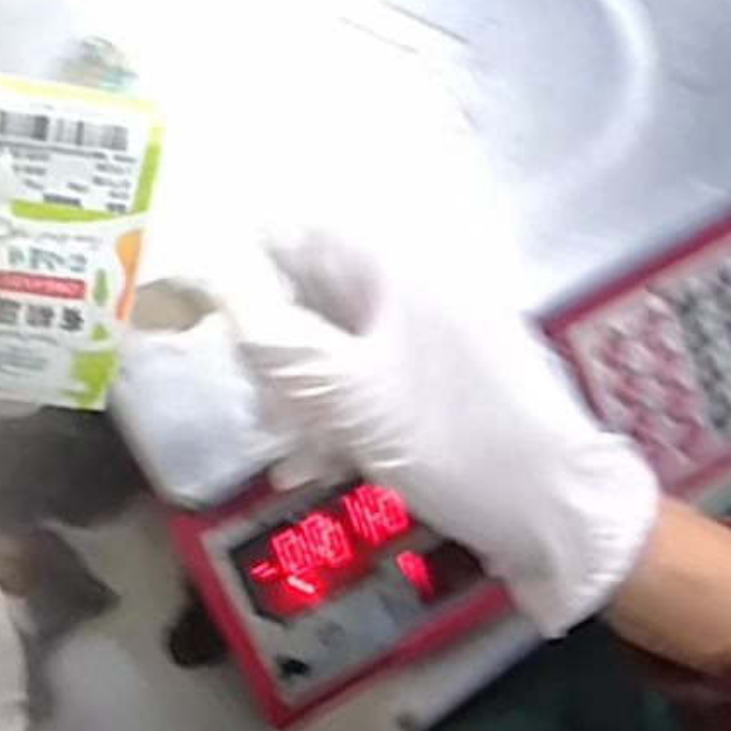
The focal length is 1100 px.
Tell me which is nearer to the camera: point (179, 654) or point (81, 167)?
point (81, 167)

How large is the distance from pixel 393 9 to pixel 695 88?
122 mm

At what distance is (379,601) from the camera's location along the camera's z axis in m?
0.430

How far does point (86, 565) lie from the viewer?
0.452m

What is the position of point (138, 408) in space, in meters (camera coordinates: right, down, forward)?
(-0.079, 0.015, 0.372)

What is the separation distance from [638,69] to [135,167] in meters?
0.263

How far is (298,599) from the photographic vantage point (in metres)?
0.421

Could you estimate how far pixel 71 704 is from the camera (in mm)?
439

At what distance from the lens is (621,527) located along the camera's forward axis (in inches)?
11.23

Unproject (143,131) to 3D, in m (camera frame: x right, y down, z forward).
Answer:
(-0.053, -0.056, 0.256)

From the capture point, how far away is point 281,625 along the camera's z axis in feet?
1.367

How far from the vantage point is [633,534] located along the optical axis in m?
0.286

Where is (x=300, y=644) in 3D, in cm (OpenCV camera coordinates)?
(-2.6, 10.6, 42.2)

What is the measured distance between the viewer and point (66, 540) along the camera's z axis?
450mm

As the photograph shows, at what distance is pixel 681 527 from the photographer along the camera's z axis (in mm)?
312

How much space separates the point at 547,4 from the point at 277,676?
28.3cm

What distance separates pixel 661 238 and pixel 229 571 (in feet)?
0.704

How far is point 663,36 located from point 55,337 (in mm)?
295
